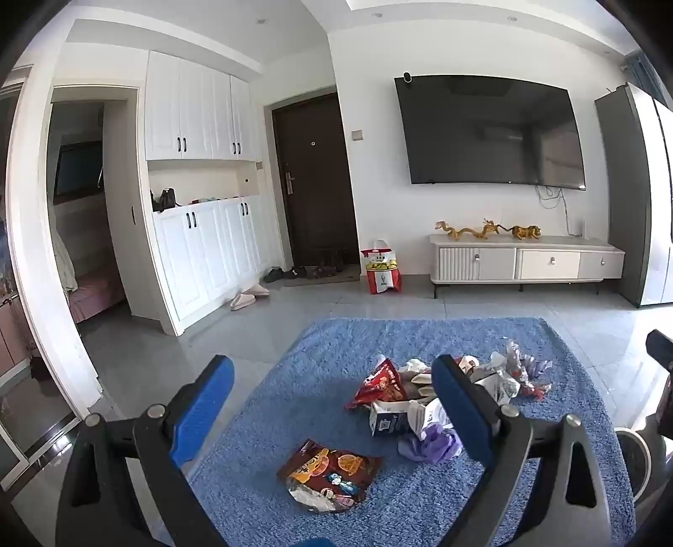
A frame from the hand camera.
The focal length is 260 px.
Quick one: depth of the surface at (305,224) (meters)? 2.9 m
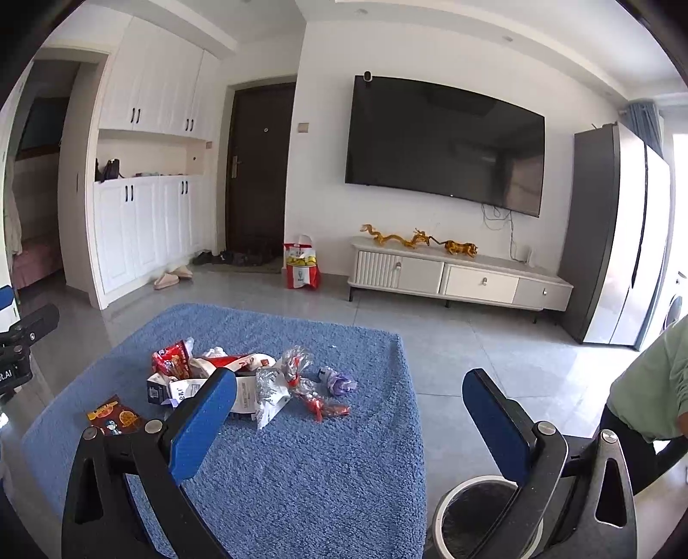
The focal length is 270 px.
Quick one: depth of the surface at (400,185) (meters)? 1.8 m
